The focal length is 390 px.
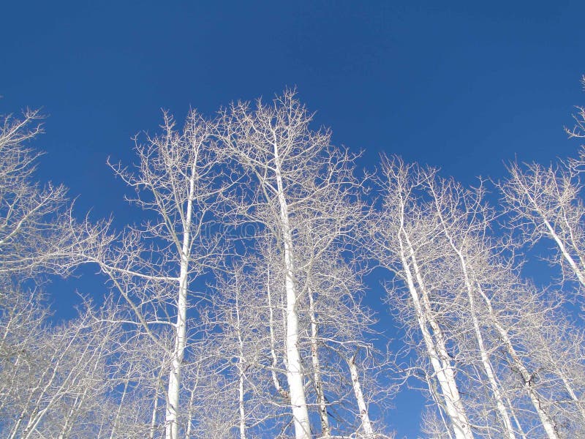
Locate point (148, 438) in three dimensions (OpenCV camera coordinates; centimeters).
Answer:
(-256, 390, 692)

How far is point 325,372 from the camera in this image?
22.0ft

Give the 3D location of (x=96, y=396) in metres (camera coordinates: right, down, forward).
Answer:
(-7.37, 6.65, 14.66)

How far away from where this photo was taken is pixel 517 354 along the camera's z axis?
11.0 meters

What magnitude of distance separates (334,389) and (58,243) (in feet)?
25.5

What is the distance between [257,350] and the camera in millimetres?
6320

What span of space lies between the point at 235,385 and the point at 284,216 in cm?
395

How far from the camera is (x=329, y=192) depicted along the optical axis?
8.16 m

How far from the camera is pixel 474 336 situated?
10.7 m

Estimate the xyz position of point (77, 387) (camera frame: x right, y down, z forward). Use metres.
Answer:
(-6.66, 5.21, 12.07)

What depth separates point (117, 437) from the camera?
695 cm

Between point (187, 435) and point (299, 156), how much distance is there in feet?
31.2

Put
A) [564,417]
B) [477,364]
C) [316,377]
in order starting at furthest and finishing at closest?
1. [564,417]
2. [477,364]
3. [316,377]

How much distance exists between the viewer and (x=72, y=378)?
15.1 m

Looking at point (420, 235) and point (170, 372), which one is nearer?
point (170, 372)

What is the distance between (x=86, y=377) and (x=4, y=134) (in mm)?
7894

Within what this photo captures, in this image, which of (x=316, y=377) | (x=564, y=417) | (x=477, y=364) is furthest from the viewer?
(x=564, y=417)

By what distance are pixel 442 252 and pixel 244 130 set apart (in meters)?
6.54

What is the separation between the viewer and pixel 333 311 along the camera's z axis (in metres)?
7.46

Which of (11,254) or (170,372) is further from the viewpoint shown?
(11,254)

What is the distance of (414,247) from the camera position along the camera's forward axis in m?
10.8

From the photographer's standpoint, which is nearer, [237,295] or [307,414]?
[307,414]

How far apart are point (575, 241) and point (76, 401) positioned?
18381 millimetres
